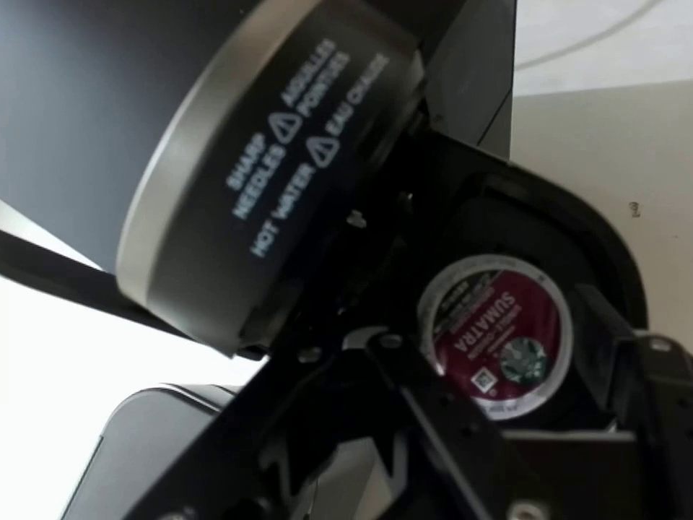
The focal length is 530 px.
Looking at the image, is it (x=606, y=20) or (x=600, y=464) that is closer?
(x=600, y=464)

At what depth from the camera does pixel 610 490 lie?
0.081m

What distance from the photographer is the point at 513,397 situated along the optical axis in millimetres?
147

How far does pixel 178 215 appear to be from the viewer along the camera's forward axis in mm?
123

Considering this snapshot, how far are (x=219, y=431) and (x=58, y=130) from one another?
204 millimetres

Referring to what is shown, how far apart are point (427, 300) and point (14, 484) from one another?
61.6 cm

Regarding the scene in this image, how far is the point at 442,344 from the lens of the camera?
0.151m

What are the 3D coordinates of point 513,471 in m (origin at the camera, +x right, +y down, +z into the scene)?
(0.024, 0.031, 0.075)

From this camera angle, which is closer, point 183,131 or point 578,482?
point 578,482

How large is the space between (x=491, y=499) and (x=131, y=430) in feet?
1.054

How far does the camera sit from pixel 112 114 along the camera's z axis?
239mm

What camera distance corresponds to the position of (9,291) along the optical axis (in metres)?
0.669

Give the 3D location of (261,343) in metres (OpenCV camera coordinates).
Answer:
(-0.023, 0.023, 0.145)

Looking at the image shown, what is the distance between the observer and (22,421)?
61.0cm

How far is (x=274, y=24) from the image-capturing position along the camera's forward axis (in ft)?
0.406

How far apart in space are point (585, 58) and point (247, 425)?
55.3 cm

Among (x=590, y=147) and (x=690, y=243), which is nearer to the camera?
(x=690, y=243)

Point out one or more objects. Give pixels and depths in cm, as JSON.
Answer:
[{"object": "raised lid", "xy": [268, 166], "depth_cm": 11.9}]
